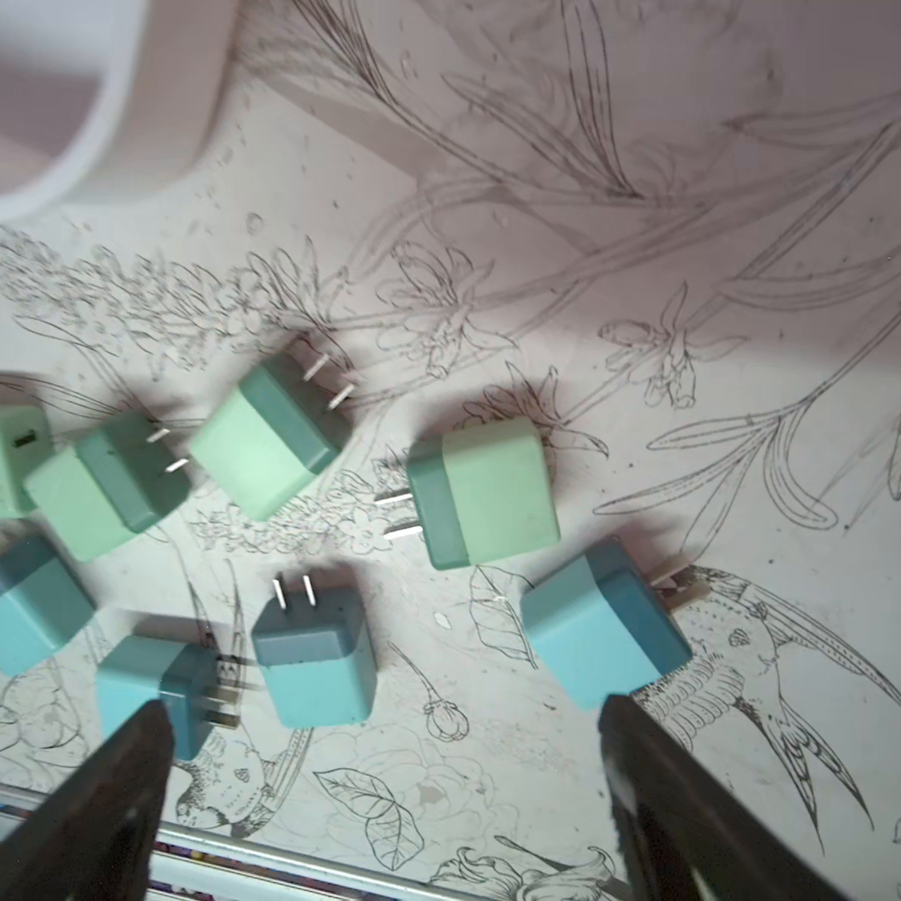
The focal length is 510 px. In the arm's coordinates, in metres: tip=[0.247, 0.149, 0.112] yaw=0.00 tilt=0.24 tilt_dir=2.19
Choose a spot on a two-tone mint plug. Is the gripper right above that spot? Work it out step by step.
Two-tone mint plug: pixel (480, 492)
Where the gripper would land: (425, 528)
Gap right in the image ≈ 0.019 m
Gap up in the image ≈ 0.014 m
Image right, in the arm's axes = (cos(yaw), sin(yaw)) = (cos(0.00), sin(0.00)) = (1.000, 0.000)
Image up, in the arm's axes = (-sin(yaw), cos(yaw)) = (0.000, 1.000)
Move = gap right × image right + gap up × image up = 0.019 × (1.000, 0.000) + 0.014 × (0.000, 1.000) = (0.019, 0.014) m
New position = tip + move = (0.247, 0.149) + (0.019, 0.014) = (0.266, 0.163) m
Distance to move = √(0.019² + 0.014²) = 0.024 m
Lined up (within 0.02 m)? 0.024 ≥ 0.02, so no
